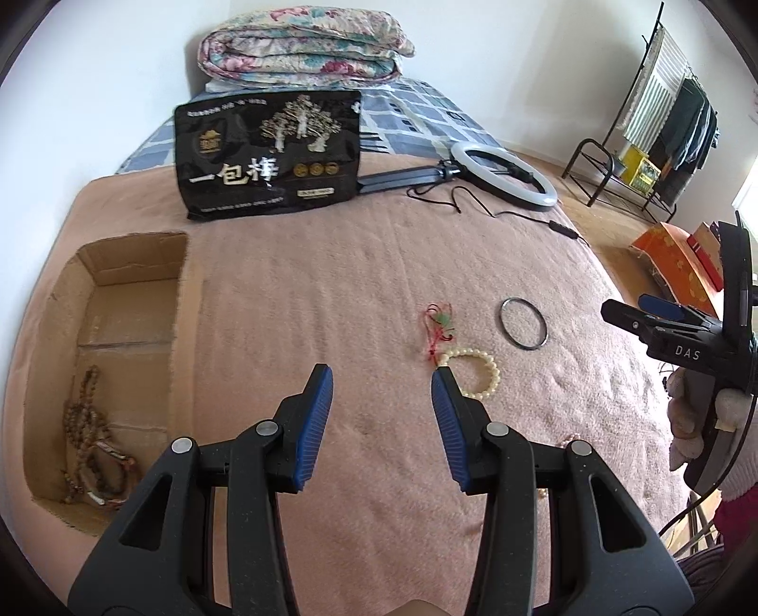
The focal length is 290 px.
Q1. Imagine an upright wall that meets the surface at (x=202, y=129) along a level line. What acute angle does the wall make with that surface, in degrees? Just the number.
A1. 23

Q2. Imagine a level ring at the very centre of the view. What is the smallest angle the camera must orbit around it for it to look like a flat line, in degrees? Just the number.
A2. 53

